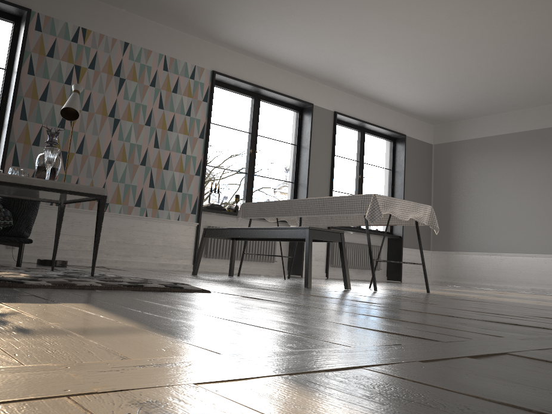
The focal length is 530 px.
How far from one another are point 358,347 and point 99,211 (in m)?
2.18

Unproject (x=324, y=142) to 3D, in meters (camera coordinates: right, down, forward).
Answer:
(0.76, -1.01, 8.22)

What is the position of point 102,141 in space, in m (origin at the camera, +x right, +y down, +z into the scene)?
(-1.96, -0.75, 6.00)

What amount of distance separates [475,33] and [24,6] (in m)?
5.04

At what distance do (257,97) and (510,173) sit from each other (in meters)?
4.48

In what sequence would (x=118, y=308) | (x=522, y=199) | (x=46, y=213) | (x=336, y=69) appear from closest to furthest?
(x=118, y=308) < (x=46, y=213) < (x=336, y=69) < (x=522, y=199)

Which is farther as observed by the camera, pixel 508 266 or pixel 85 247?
pixel 508 266

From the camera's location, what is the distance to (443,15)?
18.7 feet

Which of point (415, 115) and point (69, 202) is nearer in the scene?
point (69, 202)

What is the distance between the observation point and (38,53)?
5.58m

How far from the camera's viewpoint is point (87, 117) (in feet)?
19.3

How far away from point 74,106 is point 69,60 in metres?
1.34

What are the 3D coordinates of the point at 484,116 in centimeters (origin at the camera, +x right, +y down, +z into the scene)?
(371, -161, 927)

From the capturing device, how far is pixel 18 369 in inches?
27.6

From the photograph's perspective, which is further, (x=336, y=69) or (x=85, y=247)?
(x=336, y=69)

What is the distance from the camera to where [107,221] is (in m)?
6.01

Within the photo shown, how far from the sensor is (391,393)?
0.72 meters

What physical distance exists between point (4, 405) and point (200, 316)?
3.21 ft

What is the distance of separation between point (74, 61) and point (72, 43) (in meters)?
0.20

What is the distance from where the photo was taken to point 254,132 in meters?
7.67

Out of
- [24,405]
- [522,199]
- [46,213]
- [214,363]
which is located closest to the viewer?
[24,405]

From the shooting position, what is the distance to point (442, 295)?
4501mm

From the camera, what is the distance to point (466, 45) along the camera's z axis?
6.42 meters
